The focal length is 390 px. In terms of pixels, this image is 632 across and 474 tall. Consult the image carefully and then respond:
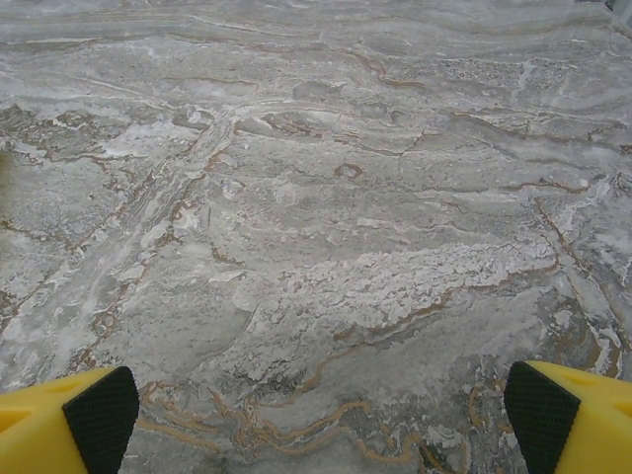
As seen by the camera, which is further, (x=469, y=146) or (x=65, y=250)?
(x=469, y=146)

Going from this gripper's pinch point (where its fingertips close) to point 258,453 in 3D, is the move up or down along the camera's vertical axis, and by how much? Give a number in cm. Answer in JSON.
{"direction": "down", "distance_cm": 3.8}

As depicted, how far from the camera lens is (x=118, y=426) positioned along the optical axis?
0.283 ft

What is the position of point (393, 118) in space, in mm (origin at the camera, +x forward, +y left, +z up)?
(237, -47, 73)

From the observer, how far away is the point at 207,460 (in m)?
0.130

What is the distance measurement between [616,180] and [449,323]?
0.134 meters

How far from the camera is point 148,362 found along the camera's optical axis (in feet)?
0.490

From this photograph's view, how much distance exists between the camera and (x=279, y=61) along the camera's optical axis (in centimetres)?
27.8

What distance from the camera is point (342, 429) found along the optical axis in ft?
0.443

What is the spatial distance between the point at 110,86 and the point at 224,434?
0.241 meters

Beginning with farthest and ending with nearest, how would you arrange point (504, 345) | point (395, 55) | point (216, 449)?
point (395, 55), point (504, 345), point (216, 449)

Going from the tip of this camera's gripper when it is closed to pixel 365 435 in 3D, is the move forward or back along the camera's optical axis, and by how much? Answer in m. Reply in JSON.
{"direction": "forward", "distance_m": 0.040}

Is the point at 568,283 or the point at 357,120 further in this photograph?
the point at 357,120

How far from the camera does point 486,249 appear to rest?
0.180m

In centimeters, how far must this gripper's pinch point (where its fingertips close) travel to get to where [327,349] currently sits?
6.0

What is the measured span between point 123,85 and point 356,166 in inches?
6.87

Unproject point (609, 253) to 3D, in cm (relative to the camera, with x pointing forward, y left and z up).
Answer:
(17.8, -13.6, -0.7)

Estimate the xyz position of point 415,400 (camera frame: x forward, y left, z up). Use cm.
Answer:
(14.0, -3.6, -6.0)

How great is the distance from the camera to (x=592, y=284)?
0.168 metres

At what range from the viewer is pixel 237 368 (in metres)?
0.148

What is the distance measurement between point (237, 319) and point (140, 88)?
189 millimetres

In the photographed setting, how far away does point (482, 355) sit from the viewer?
0.492ft

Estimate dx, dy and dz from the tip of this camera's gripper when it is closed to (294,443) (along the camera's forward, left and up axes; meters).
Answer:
(0.039, 0.009, -0.036)

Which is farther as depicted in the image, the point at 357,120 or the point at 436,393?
the point at 357,120

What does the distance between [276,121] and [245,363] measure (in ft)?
0.488

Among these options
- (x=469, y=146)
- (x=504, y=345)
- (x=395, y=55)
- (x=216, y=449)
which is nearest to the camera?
(x=216, y=449)
